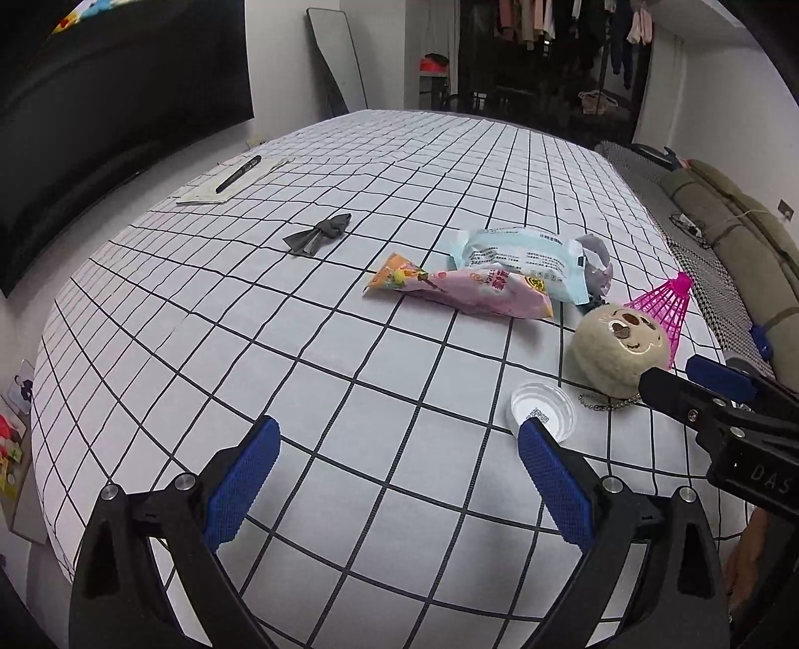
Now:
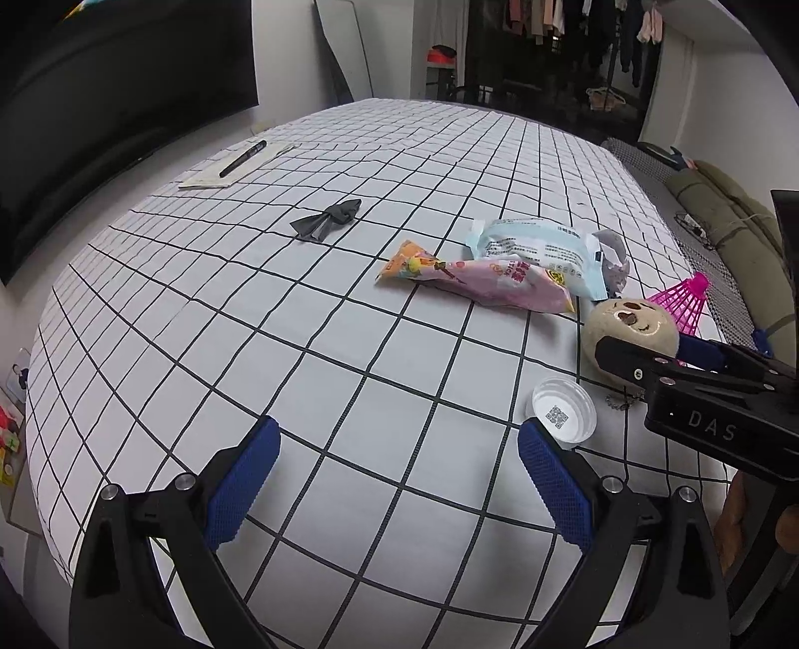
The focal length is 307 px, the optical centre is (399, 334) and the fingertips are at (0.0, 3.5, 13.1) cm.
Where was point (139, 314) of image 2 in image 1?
[141, 327]
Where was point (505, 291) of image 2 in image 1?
[486, 299]
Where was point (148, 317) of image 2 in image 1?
[149, 330]
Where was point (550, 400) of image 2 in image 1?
[530, 402]
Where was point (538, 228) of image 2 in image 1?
[519, 236]
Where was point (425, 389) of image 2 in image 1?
[409, 394]
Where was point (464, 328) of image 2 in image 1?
[447, 336]
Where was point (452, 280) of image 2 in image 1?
[435, 290]
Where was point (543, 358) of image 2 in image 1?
[524, 362]
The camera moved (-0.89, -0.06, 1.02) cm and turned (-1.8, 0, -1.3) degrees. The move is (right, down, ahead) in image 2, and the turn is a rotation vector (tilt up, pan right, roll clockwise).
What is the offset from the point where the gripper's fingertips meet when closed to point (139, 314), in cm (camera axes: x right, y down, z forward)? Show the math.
Match in image 1: (141, 327)
Lens distortion: too large to triangulate
Estimated depth ~ 18.6 cm
Right of the camera ~ -21.6 cm
Down from the camera ~ -1.6 cm
From the fingertips = (right, down, depth) - fingertips = (-21.6, -1.6, 18.6) - (0.0, 3.5, 13.1) = (-21.6, -5.1, 5.5) cm
If I closed now, would that point be between the fingertips? no
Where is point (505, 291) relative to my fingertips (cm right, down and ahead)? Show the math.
Match in image 1: (486, 299)
Lens distortion: too large to triangulate
Estimated depth ~ 18.3 cm
Right of the camera ~ 6.6 cm
Down from the camera ~ -2.7 cm
From the fingertips = (right, down, depth) - fingertips = (6.6, -2.7, 18.3) - (0.0, 3.5, 13.1) = (6.6, -6.2, 5.2) cm
If I closed now, would that point be between the fingertips? no
